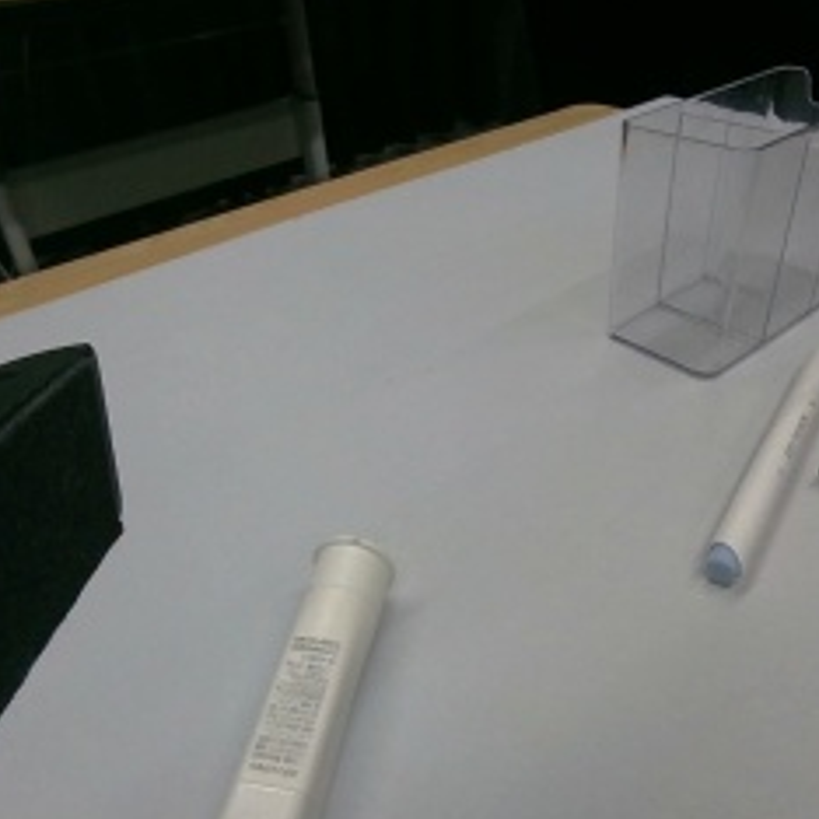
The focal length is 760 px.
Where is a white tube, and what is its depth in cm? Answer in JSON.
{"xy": [281, 782], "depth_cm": 18.2}
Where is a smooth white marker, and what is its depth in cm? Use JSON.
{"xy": [740, 537], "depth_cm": 24.4}
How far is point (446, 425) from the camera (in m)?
0.327
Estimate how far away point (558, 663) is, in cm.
22.6
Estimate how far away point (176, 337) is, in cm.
40.4
